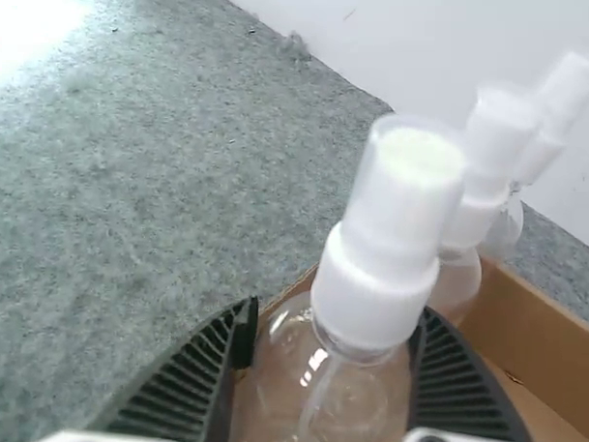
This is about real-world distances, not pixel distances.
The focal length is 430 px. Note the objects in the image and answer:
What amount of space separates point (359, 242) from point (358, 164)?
0.825 ft

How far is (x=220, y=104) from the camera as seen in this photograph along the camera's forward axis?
33.1 cm

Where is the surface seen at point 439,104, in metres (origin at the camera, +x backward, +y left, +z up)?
(-0.357, -0.119, 0.095)

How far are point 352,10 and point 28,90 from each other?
0.258m

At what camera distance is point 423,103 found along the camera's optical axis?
14.42 inches

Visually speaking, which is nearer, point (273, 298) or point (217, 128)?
point (273, 298)

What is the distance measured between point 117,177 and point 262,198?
0.278 feet

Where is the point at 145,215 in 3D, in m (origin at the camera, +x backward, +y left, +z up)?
(-0.242, 0.082, 0.003)

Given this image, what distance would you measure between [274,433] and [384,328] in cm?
4.1

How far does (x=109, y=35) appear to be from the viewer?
362mm

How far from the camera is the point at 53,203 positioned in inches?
9.18

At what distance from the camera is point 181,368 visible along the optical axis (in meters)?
0.089

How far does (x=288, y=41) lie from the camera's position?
0.413 meters

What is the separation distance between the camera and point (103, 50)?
0.344m

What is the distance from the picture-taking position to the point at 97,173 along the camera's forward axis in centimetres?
25.5

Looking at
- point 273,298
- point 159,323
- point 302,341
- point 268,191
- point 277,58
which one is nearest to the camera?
point 302,341

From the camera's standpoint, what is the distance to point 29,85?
0.966ft

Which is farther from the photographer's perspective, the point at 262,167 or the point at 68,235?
the point at 262,167

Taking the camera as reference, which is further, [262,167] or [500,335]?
[262,167]

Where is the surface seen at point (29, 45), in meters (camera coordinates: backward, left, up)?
(-0.325, 0.194, 0.128)

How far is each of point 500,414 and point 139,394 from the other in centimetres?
6.6

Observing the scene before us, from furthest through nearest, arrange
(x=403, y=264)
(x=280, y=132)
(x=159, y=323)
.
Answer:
(x=280, y=132), (x=159, y=323), (x=403, y=264)

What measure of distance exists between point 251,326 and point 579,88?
114 millimetres
